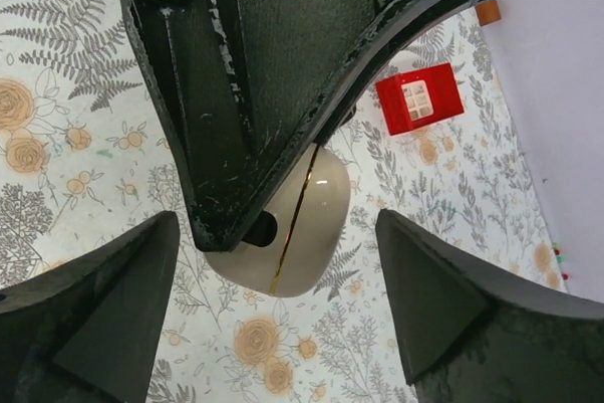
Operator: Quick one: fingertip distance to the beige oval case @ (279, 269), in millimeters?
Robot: About 20 mm straight-line.
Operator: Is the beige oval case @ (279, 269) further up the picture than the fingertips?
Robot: No.
